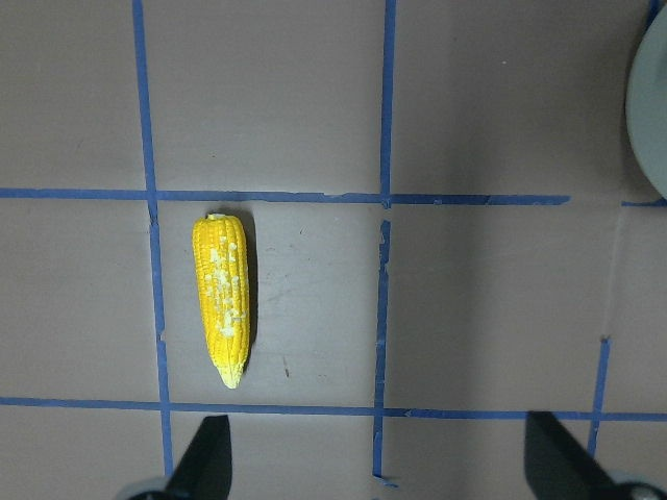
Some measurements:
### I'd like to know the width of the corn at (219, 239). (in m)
0.046 meters

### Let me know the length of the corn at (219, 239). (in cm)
Around 18.2 centimeters, longest side.

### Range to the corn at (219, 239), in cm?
Roughly 45.2 centimeters.

